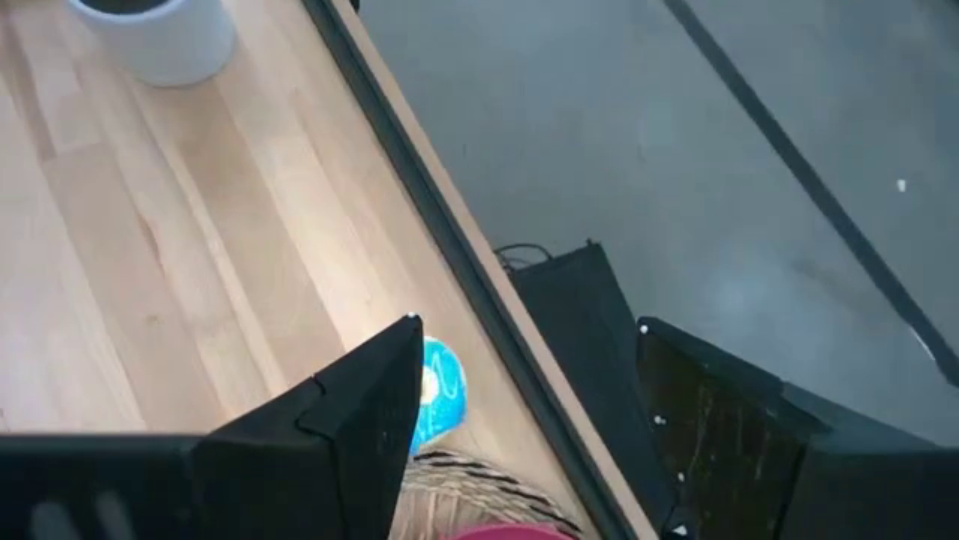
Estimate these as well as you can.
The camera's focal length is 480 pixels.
Should a stitched panorama frame go on the left or right edge to reveal more space on the side of the gripper opposite the blue-iced donut at (436, 393)?

right

If a loop walks image rows from top to bottom, which of the black rail at (448, 225) or the blue-iced donut at (436, 393) does it hit last?

the blue-iced donut

